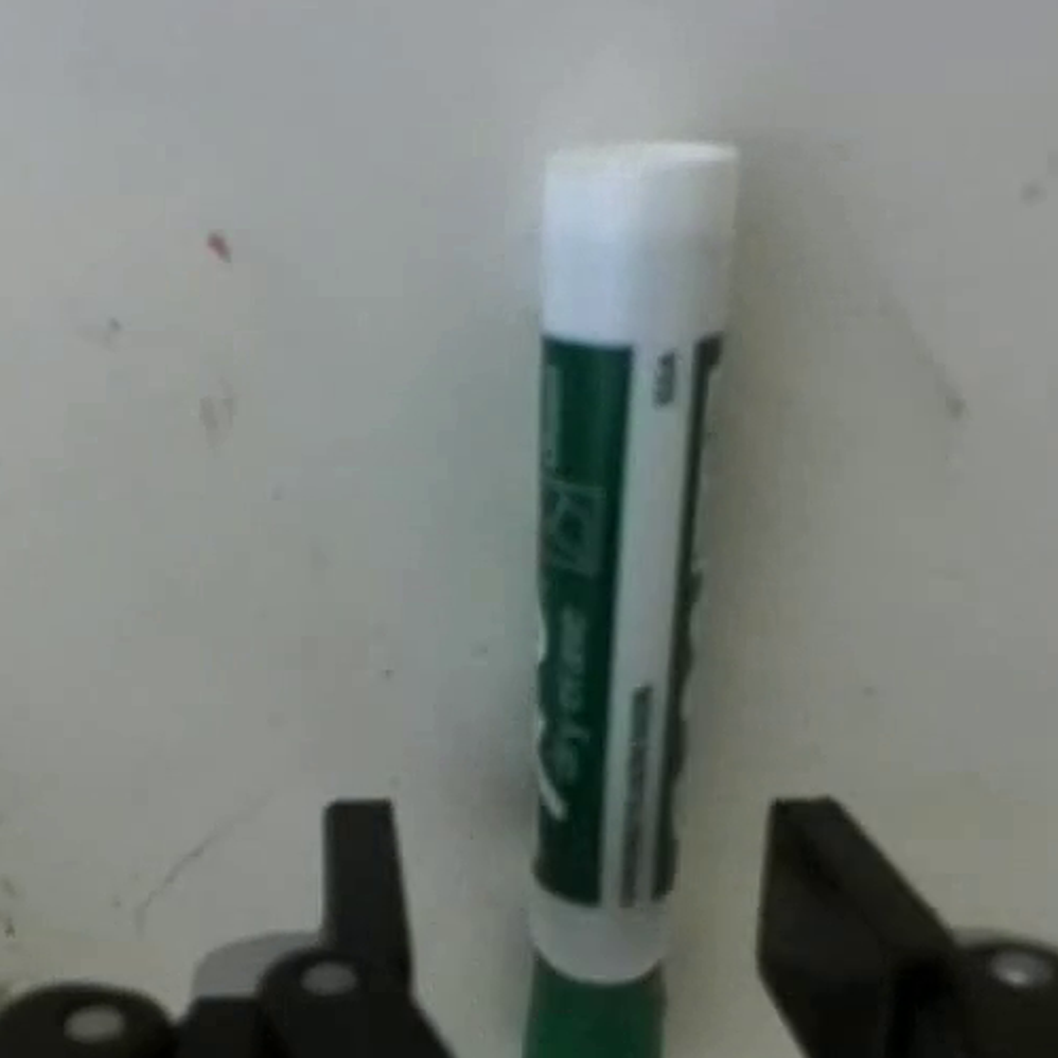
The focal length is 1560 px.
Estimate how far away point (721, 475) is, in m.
0.172
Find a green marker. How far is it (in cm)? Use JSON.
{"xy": [607, 622], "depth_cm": 16.5}
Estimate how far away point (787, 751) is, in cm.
18.8
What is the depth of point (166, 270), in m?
0.160
